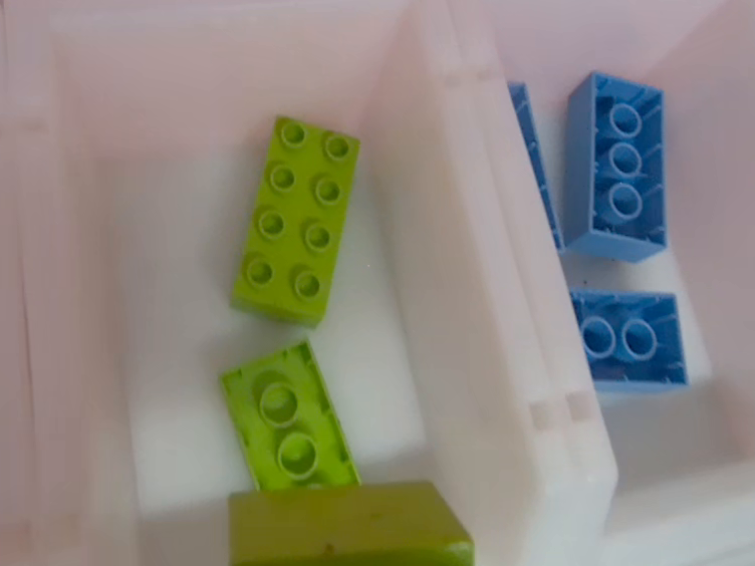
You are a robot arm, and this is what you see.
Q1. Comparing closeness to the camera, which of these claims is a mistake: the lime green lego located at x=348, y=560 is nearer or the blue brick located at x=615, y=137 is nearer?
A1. The blue brick is nearer.

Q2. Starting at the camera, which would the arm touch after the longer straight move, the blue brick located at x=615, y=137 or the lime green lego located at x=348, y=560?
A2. The blue brick.

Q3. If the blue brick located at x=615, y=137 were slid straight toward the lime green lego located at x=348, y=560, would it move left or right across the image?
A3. Left.

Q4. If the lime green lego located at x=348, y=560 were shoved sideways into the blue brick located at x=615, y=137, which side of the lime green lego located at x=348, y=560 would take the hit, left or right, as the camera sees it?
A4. Right.

